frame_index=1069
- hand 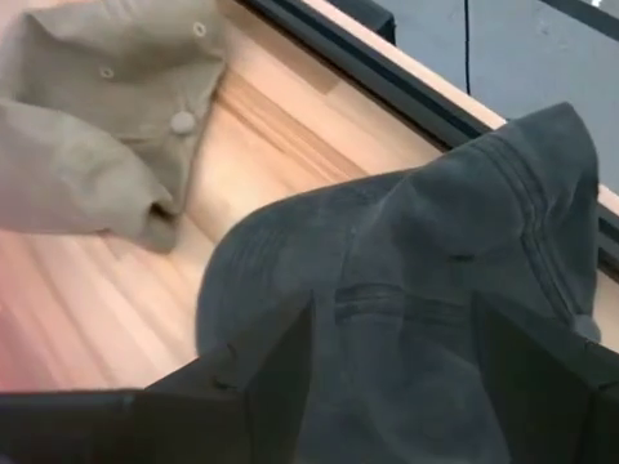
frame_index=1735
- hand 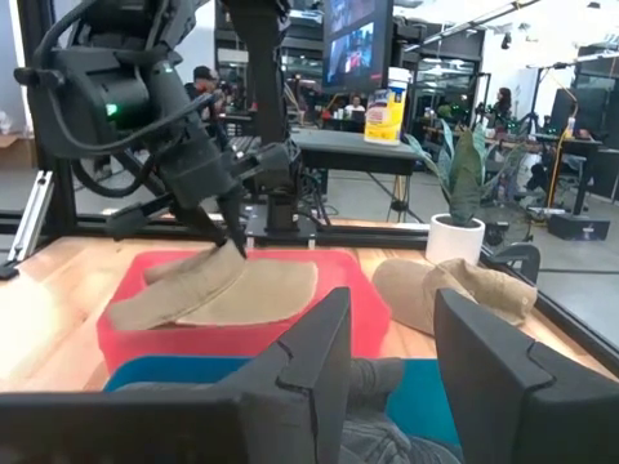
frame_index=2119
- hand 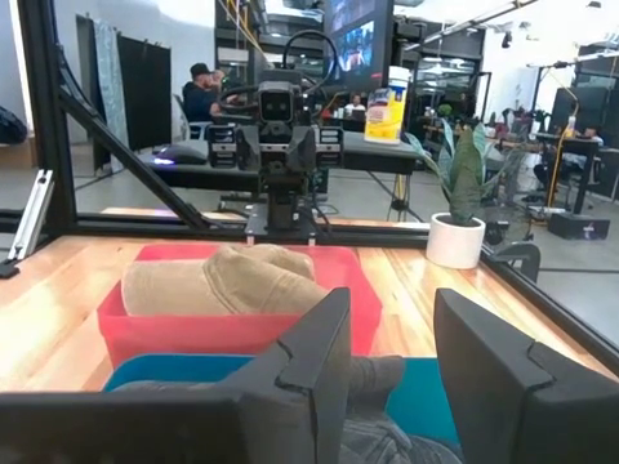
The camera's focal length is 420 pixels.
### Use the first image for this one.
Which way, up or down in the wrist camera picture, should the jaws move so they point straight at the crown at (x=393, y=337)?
Down.

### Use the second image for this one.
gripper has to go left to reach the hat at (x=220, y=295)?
Yes.

